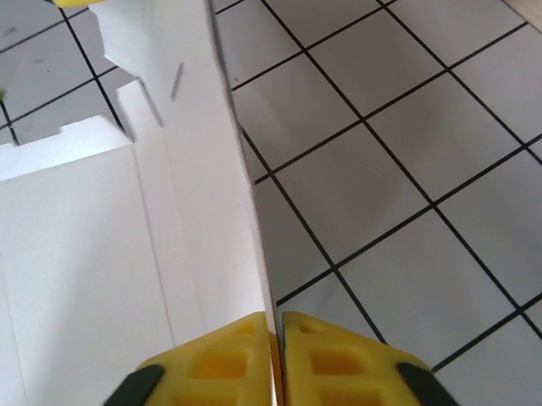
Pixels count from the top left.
- Which is more close to camera, the point at 528,212 or the point at 272,46?
- the point at 528,212
- Tell me how far into the scene the point at 71,120 sits, measured from the camera.
- approx. 34 cm
- Estimate depth: the point at 53,80.
- approx. 36 cm
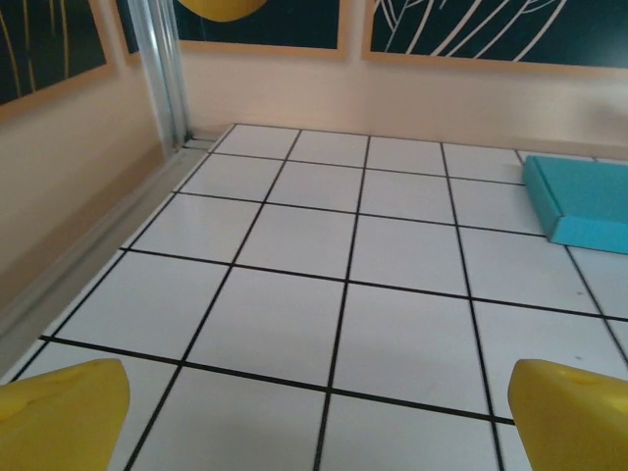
- Which is more close to camera, the point at 38,318 or the point at 442,117?
- the point at 38,318
- Tell me how far into the scene the point at 610,339 sits, measured from the camera.
- approx. 28 cm
- Estimate depth: the point at 500,243.
- approx. 37 cm
